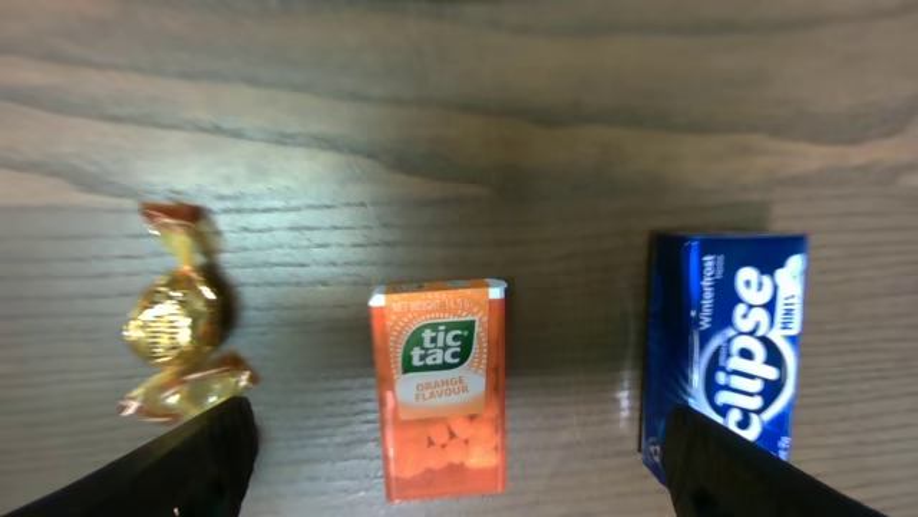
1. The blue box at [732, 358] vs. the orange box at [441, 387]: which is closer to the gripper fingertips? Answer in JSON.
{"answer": "orange box"}
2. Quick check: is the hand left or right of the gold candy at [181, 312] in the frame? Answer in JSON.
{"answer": "right"}
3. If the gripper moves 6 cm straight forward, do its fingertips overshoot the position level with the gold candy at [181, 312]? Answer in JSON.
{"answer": true}
